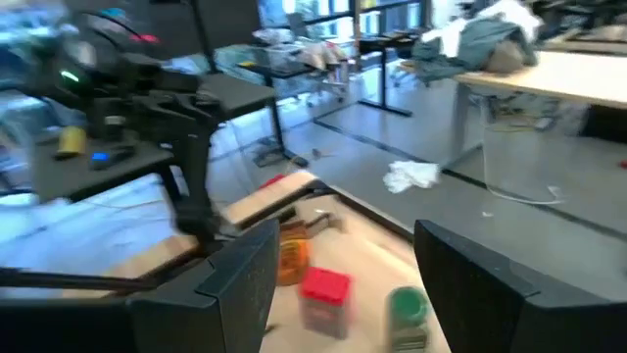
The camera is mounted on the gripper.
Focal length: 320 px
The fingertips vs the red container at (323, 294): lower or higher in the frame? higher
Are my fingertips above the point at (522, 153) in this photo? no
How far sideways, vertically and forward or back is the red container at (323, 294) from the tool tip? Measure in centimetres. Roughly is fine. 0 cm left / 22 cm down / 22 cm forward
